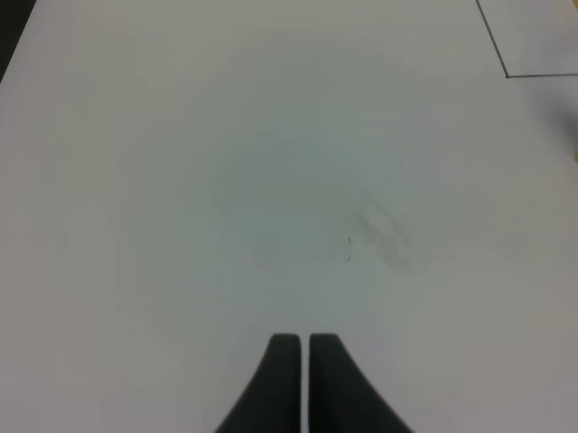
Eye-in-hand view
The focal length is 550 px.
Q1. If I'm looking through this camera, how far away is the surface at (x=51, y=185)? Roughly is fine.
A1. Around 0.44 m.

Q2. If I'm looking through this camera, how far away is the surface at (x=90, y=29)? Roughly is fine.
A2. Around 0.55 m.

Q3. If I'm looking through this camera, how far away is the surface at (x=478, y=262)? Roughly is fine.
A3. Around 0.40 m.

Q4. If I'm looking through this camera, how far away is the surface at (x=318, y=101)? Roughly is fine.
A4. Around 0.49 m.

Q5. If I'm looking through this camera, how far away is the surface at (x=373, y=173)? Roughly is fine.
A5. Around 0.45 m.

